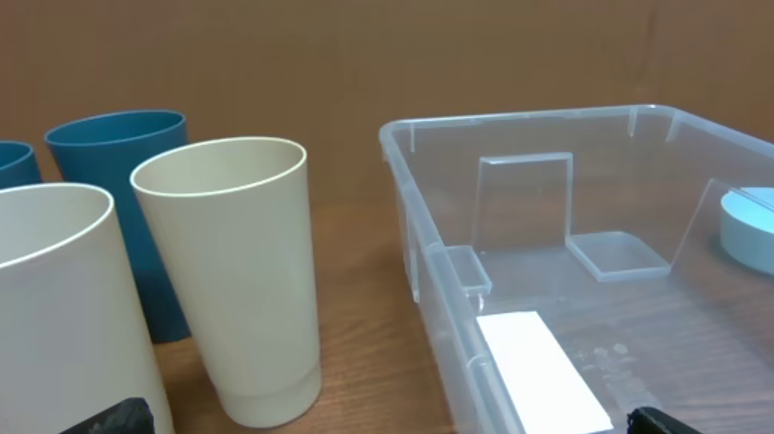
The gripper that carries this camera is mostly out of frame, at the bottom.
fingertips to the container at column 560, row 207 (metres): 0.413
the white label distance (gripper tips) (metres): 0.242
